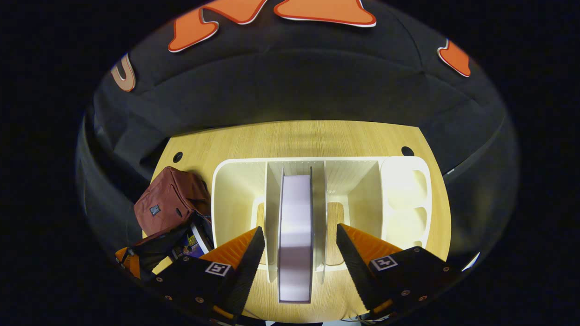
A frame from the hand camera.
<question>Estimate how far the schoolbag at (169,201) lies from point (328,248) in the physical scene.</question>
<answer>My estimate is 15.8 in.</answer>
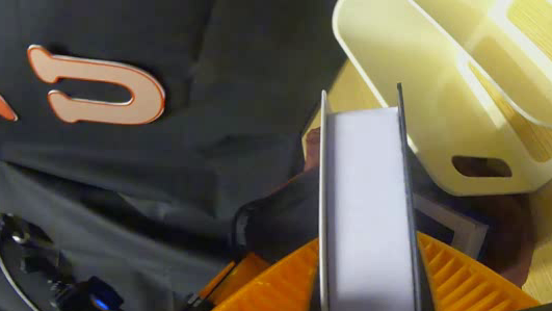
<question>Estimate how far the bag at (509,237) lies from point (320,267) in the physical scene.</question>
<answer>My estimate is 8.1 in.</answer>
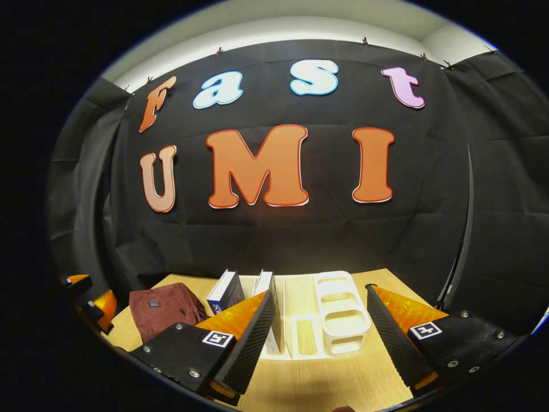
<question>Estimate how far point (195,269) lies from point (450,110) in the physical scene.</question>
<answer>My estimate is 60.1 in.</answer>
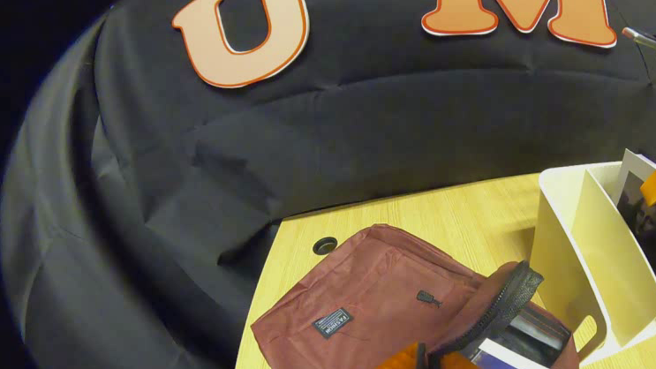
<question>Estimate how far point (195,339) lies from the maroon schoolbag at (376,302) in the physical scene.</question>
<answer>My estimate is 19.7 in.</answer>
